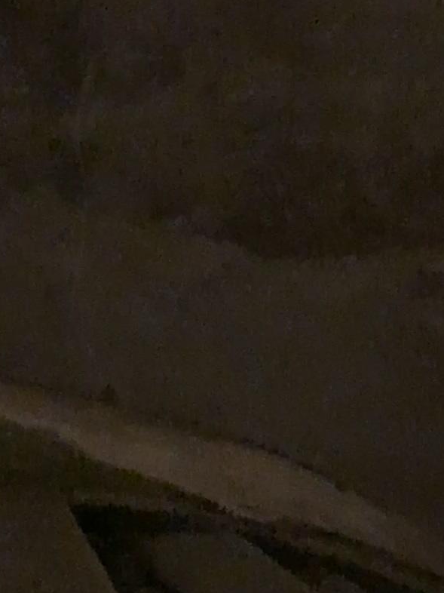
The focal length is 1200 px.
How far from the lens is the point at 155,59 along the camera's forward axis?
348 cm

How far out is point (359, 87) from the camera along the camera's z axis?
3447 mm

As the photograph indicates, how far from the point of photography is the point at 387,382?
369 cm

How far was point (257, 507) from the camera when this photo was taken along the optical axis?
3.54m

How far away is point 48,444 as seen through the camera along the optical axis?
3.56 metres

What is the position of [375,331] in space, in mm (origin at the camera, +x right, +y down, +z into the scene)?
(467, 107, 3655)

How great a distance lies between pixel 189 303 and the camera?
368cm

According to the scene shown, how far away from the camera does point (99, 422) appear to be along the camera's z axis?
375cm

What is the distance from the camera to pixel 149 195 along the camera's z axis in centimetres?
360

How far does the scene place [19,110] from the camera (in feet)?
11.7
